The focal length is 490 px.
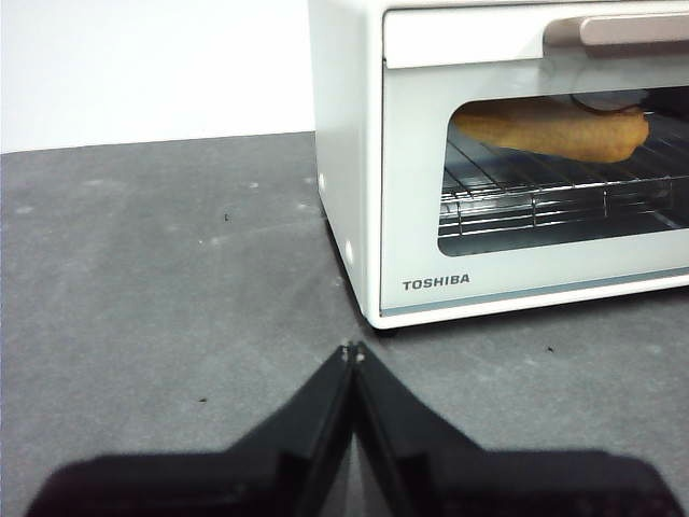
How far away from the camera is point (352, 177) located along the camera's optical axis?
279mm

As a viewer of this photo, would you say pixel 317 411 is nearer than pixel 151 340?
Yes

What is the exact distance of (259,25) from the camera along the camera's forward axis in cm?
63.9

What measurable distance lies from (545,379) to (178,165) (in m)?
0.502

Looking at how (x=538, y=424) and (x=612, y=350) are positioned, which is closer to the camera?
(x=538, y=424)

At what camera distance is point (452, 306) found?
0.974 ft

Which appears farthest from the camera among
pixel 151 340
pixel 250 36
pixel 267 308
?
pixel 250 36

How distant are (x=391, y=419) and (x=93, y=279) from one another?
37.7 cm

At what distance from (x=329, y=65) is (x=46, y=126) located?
53.8 centimetres

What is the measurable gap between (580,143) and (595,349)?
0.131m

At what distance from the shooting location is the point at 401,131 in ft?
0.767

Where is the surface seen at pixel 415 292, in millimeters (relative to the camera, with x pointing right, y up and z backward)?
(37, -20, -288)

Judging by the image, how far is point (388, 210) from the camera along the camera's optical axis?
25.5cm

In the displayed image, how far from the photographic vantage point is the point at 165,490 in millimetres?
52

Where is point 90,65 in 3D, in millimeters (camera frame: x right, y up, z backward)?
(-337, 250, -633)

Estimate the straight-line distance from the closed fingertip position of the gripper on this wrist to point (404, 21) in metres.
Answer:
0.157

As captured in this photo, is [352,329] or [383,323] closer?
[383,323]

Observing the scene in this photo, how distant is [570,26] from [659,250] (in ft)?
0.564

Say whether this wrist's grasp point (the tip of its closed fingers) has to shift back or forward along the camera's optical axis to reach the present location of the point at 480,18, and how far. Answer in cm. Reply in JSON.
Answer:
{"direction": "forward", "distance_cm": 9.0}

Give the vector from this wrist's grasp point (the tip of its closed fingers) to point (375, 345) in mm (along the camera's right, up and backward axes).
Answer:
(14, -27, -198)

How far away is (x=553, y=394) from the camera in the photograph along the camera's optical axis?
0.283m

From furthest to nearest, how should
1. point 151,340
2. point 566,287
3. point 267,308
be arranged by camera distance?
point 267,308 > point 151,340 > point 566,287

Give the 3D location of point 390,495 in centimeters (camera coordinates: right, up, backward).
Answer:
(0.6, -3.8, -7.8)

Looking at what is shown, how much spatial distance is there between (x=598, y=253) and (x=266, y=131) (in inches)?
20.89

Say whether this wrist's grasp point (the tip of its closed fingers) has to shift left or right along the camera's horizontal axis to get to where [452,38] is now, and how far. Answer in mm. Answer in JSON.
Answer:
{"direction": "right", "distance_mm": 43}

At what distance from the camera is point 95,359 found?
12.47 inches

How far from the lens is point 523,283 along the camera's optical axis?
301 mm
